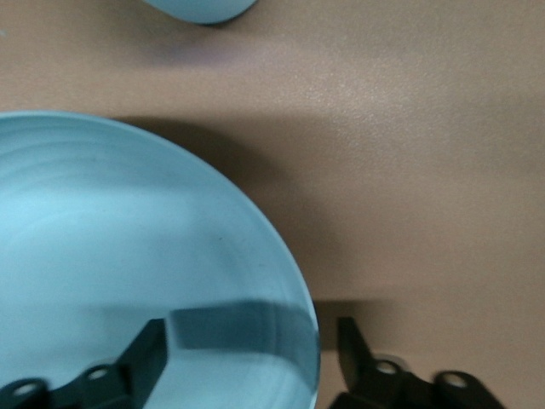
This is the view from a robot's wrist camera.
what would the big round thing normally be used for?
It looks like a dish, normally used for holding or serving food.

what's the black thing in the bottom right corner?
It's one of the gripper's fingers, with screws or bolts visible on it.

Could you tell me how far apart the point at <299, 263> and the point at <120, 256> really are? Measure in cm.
8.1 cm.

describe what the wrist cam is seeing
A light blue round dish fills much of the left side, resting on a plain tan surface. Two black gripper fingers come in from the bottom, one over the dish and one outside its rim. The edge of another light blue item shows at the top, and there are soft shadows on the surface.

